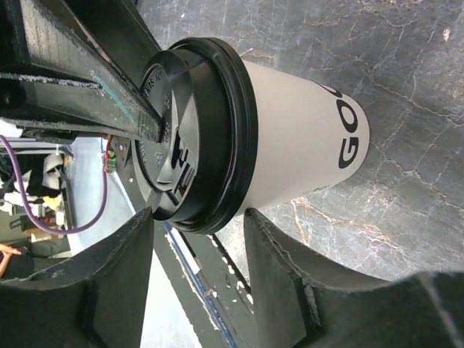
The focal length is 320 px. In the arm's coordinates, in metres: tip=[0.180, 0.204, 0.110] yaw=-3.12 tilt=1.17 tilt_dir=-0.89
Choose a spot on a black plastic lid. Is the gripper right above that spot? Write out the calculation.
Black plastic lid: pixel (194, 168)
Where the gripper would land: (334, 198)
Offset right in the picture: about 0.025 m, after correcting for the viewing angle (in raw pixels, the point is left of the landing spot)
Offset up in the picture: about 0.022 m
Picture right, in the arm's axes = (cos(yaw), sin(yaw)) = (cos(-3.12), sin(-3.12)) = (-1.000, -0.022)
Picture up, in the arm's axes = (-sin(yaw), cos(yaw)) = (0.022, -1.000)
Move = offset right * picture right + offset up * picture up = 0.025 * (-1.000, -0.022) + 0.022 * (0.022, -1.000) = (-0.025, -0.023) m
New position = tip + move = (0.180, 0.204) + (-0.025, -0.023) = (0.155, 0.181) m
Distance to move = sqrt((-0.025)^2 + (-0.023)^2) = 0.034 m
Lined up (within 0.02 m)? 0.034 >= 0.02, so no
